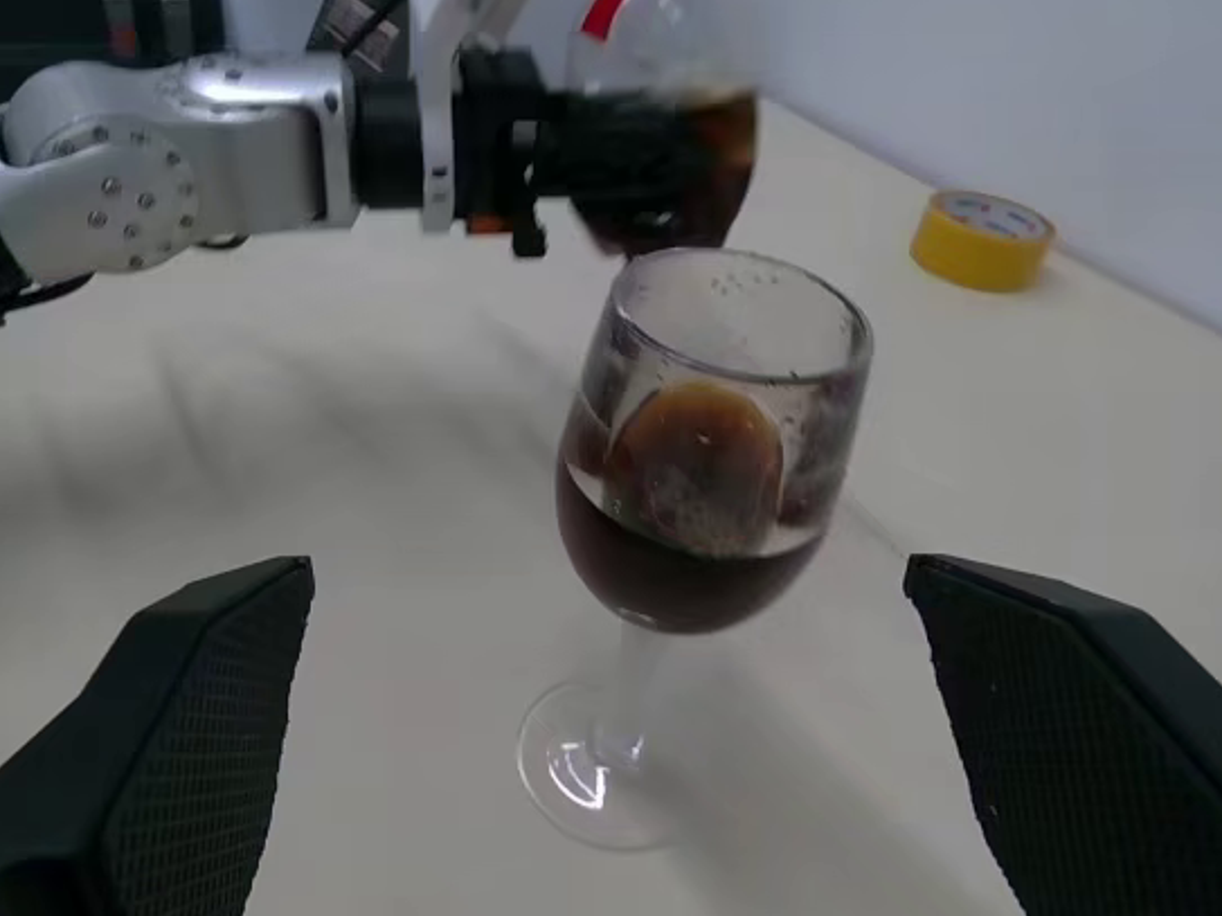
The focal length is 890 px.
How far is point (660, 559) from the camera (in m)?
0.204
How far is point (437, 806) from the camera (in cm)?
29.3
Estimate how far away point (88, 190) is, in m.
0.295
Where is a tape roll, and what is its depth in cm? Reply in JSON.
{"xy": [984, 241], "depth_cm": 62.8}
